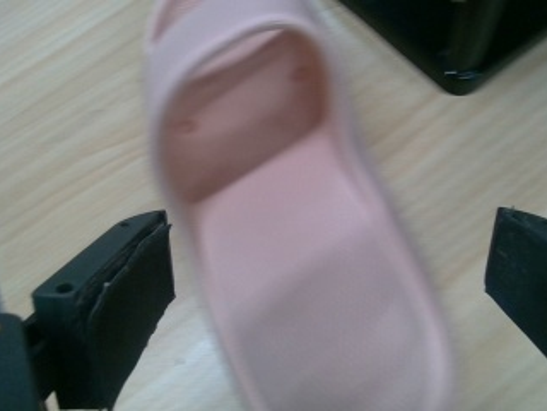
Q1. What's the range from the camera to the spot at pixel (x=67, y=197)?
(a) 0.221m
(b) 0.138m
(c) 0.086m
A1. a

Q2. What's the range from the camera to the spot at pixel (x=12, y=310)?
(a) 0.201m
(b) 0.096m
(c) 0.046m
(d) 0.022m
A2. a

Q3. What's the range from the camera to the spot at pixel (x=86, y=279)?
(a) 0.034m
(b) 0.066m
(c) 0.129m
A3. b

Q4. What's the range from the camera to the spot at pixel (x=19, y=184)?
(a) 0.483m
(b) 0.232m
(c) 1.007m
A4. b

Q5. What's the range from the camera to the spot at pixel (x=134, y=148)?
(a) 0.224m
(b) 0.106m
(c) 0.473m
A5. a

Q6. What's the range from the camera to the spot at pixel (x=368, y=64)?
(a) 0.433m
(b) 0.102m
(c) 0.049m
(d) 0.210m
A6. d

